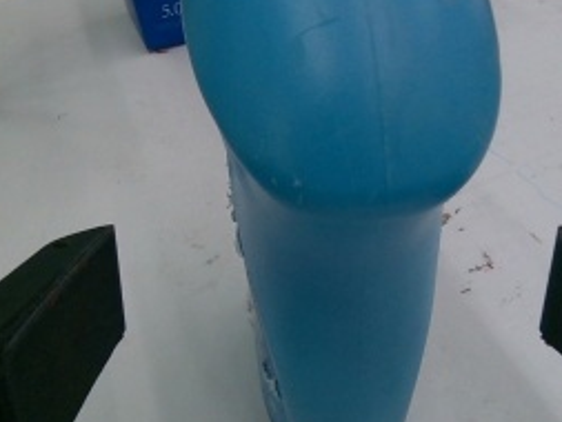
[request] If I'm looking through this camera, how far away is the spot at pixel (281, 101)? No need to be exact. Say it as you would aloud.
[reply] sixty-eight millimetres
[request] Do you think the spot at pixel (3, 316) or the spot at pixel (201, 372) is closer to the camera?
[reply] the spot at pixel (3, 316)
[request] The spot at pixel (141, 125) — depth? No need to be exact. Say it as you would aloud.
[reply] three hundred thirty-three millimetres
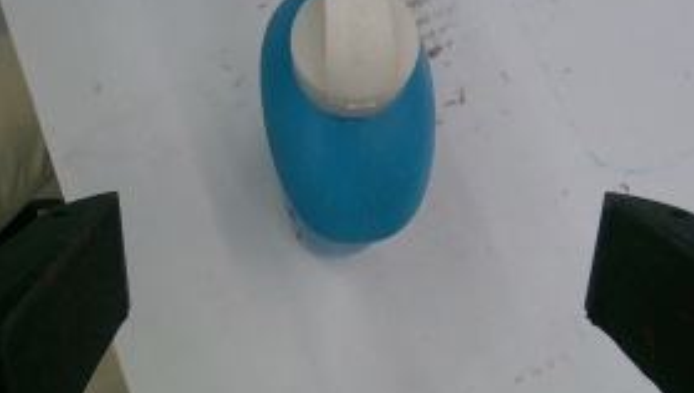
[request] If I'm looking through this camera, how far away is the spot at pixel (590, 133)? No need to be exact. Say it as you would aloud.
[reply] three hundred forty-one millimetres
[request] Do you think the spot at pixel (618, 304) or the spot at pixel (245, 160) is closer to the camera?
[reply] the spot at pixel (618, 304)
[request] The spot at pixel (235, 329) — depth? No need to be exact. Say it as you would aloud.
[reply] three hundred four millimetres
